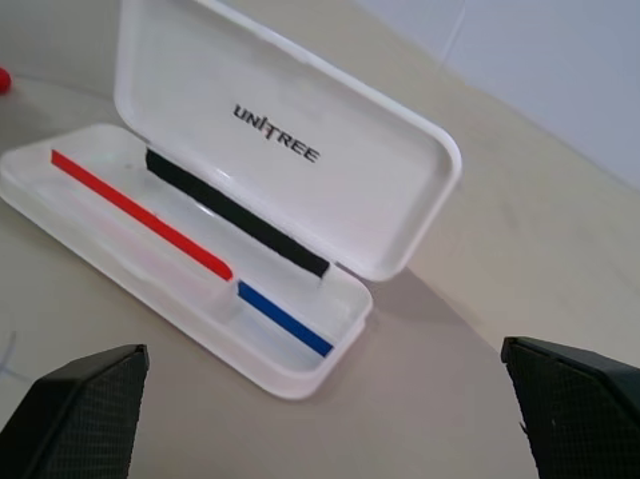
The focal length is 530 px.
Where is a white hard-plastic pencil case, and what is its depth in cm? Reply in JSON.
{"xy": [337, 166], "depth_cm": 25.3}
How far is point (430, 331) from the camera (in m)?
0.293
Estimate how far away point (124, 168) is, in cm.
32.2
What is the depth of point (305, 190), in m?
0.269
